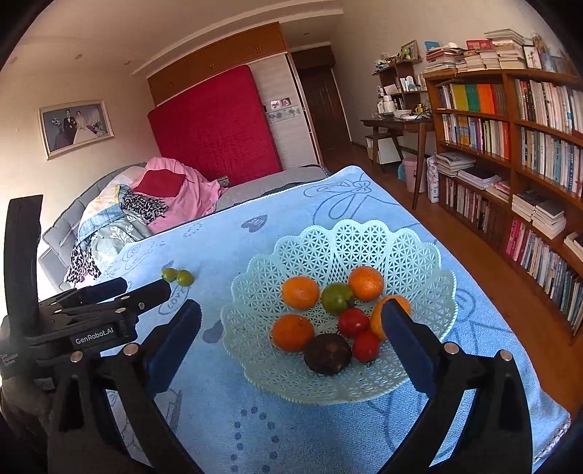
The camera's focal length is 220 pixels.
The surface at (315, 127) sits 500 centimetres from the camera.
Measured point to point, the surface at (460, 193) and the surface at (245, 346) are 186 centimetres apart.
As for the surface at (289, 162) and the surface at (290, 365), the farther away is the surface at (289, 162).
Out of the surface at (288, 98) and the surface at (460, 193), the one further from the camera is the surface at (288, 98).
The surface at (245, 346) and the surface at (285, 88) differ in depth, and the closer of them is the surface at (245, 346).
The vector from the surface at (290, 365) to the surface at (288, 98) has a length of 366 centimetres.
